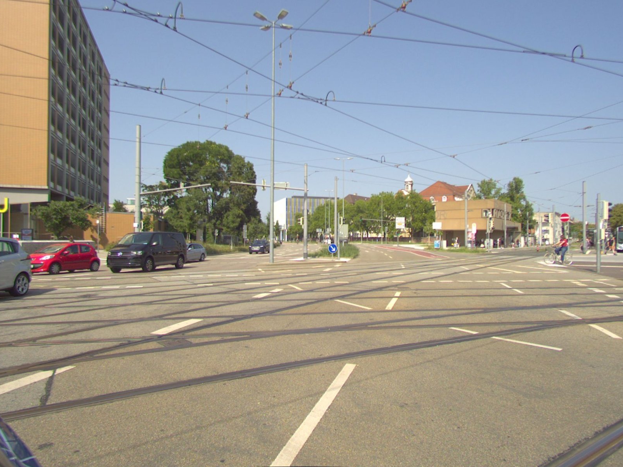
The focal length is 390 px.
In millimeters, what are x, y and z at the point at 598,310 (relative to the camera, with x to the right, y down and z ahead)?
(5695, 1490, 7828)

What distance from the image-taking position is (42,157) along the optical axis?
4701 centimetres

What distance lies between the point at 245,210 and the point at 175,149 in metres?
18.2

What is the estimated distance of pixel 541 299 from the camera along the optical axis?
948cm

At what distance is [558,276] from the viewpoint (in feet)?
50.2

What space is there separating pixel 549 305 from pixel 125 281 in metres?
12.6

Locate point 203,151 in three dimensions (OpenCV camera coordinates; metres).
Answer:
(-19.72, -14.41, 70.33)

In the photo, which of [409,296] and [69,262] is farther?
[69,262]

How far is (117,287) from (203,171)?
195 feet

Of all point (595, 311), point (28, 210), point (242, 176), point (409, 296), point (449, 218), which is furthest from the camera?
point (242, 176)

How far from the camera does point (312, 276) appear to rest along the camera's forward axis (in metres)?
15.4

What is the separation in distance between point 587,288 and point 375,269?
28.8 feet

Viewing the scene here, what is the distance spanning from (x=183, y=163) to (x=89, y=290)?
7093cm

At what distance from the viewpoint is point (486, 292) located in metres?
10.7

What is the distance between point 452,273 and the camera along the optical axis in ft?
55.1

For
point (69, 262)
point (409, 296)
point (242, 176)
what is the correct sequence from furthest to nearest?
point (242, 176)
point (69, 262)
point (409, 296)

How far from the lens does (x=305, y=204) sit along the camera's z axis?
99.5ft

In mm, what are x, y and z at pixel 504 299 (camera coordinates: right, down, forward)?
(4604, 1521, 9362)

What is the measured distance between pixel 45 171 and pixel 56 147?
241 inches

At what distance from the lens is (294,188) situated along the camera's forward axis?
3038 centimetres

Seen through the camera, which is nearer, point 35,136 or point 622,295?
point 622,295

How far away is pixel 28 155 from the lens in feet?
153

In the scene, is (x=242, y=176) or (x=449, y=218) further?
(x=242, y=176)
